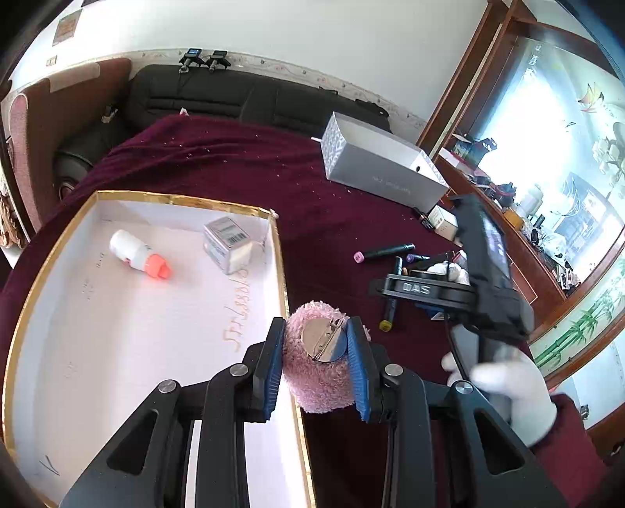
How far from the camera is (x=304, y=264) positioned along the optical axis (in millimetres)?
284

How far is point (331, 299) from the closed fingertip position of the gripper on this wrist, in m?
0.134

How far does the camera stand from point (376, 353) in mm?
88

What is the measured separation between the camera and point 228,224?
23.3 centimetres

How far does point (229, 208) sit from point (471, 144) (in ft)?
4.515

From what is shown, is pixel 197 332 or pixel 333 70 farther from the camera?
pixel 333 70

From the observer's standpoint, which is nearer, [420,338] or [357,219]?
[420,338]

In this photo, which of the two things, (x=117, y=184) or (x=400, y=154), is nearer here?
(x=117, y=184)

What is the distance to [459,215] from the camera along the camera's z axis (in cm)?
17.9

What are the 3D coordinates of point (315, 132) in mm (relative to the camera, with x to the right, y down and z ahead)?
(10, -817, 1316)

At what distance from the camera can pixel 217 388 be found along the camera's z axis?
65 mm

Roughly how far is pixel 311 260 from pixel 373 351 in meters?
0.210

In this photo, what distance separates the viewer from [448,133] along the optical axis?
1221 millimetres

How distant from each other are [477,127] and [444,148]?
12.59 inches

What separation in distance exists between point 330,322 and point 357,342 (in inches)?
0.91

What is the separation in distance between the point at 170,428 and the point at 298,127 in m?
1.503

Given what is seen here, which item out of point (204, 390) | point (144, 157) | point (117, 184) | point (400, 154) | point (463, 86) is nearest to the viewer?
point (204, 390)

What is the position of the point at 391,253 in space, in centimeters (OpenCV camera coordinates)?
(11.9, -1.7, 35.6)

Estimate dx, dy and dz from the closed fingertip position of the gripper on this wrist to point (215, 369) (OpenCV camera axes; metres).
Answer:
(-0.078, 0.048, 0.035)

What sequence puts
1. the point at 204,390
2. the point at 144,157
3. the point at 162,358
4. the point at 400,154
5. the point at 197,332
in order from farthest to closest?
the point at 400,154 → the point at 144,157 → the point at 197,332 → the point at 162,358 → the point at 204,390

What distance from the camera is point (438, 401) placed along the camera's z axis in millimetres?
64

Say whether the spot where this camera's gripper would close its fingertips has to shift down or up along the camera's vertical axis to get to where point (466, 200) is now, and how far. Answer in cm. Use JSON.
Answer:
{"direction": "up", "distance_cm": 9.2}

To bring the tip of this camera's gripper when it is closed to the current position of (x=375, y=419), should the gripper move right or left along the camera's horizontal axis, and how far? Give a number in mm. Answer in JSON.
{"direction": "right", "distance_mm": 20}

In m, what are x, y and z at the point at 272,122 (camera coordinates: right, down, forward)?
(-0.241, -0.826, 1.196)

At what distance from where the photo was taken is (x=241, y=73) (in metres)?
1.054

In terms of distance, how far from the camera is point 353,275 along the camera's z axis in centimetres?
30.3

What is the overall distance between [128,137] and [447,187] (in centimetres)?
151.4
